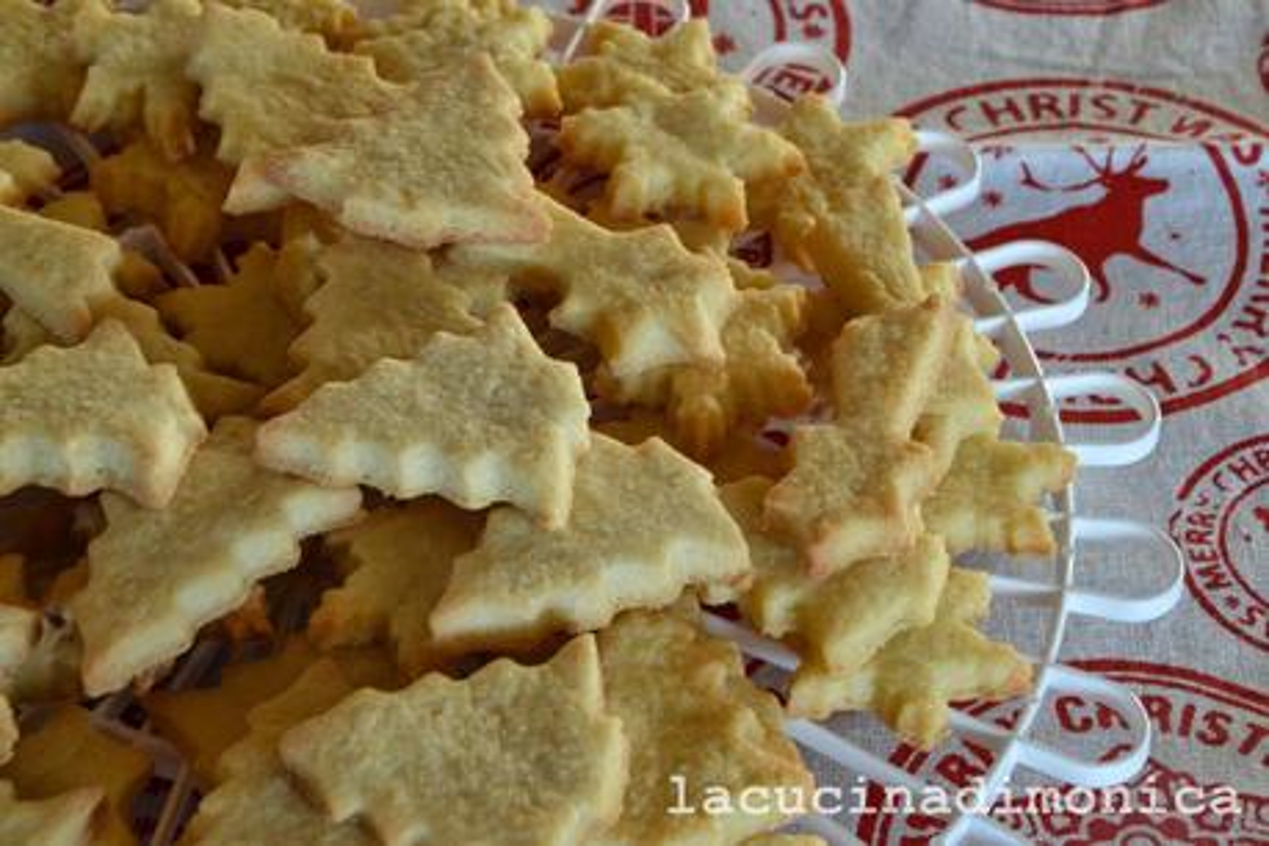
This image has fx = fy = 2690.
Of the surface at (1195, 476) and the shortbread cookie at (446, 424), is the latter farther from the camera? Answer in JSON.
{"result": false}
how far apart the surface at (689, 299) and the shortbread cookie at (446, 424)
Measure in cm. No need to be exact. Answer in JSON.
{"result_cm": 6}
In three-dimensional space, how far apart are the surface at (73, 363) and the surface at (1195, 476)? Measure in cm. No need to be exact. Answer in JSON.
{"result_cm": 24}
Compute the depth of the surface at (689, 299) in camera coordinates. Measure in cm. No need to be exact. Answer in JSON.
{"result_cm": 51}
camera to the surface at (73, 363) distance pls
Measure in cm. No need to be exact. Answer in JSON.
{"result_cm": 49}
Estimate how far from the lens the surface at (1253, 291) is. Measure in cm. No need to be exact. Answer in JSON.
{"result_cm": 61}
